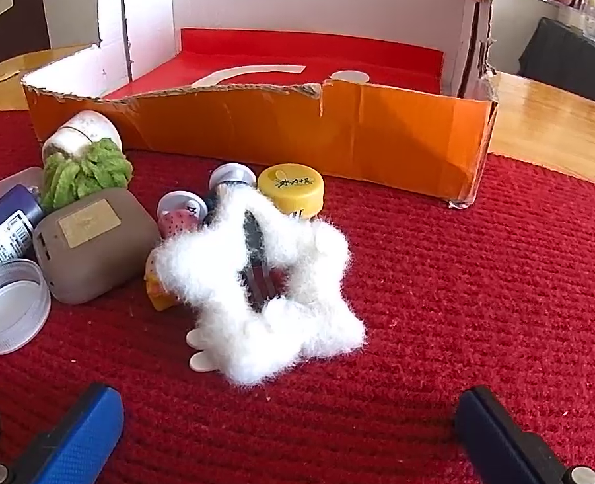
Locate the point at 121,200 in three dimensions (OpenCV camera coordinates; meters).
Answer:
(-0.070, -0.018, 0.151)

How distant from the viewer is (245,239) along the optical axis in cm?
11.8

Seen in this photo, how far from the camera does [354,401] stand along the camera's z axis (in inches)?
4.31

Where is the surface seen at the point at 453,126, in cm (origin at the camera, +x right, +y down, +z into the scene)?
(6.3, -4.7, 15.2)

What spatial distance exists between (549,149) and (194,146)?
0.254 m

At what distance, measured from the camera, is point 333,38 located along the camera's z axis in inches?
13.05

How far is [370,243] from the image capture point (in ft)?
0.527

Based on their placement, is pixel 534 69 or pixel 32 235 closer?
pixel 32 235

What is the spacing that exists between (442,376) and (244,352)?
6.2 cm

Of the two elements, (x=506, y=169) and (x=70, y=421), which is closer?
(x=70, y=421)

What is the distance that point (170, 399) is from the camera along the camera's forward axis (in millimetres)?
107

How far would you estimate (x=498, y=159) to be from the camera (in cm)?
22.5

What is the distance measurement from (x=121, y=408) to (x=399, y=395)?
0.265ft

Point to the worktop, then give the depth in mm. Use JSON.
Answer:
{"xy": [588, 280], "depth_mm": 148}

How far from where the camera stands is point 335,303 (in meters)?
0.117

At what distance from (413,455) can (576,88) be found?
40.37 inches

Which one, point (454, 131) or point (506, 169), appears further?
point (506, 169)

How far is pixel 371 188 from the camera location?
19.1 cm
